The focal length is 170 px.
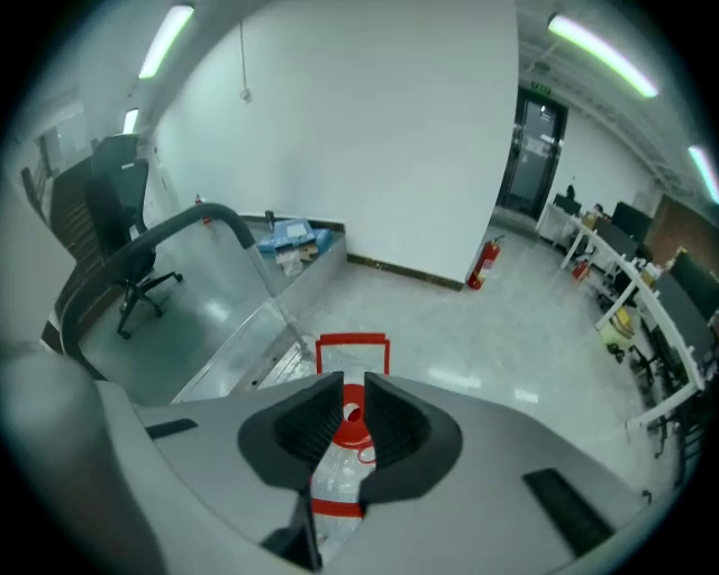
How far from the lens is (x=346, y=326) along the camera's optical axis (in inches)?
41.46

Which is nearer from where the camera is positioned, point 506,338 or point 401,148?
point 401,148

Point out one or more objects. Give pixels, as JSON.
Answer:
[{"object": "jug", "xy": [336, 480]}]

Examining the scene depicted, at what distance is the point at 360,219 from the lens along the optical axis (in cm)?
123.9

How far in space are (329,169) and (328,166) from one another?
1.8 centimetres

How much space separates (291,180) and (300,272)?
0.847 m

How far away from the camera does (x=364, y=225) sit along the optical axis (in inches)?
49.33

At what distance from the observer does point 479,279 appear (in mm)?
1241

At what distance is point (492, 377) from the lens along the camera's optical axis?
777mm

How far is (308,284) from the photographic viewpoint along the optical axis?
108.1cm

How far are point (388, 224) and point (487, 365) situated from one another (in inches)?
44.89

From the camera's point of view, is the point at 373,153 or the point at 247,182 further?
the point at 247,182

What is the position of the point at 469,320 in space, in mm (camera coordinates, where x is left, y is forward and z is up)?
(-771, 1076, -217)

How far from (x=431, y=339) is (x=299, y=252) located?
3.276ft

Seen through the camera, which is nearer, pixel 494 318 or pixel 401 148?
pixel 401 148

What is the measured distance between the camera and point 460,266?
115.7 centimetres

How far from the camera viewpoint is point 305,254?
1055mm

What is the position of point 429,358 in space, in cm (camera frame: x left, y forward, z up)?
(-39.7, 89.2, -39.3)
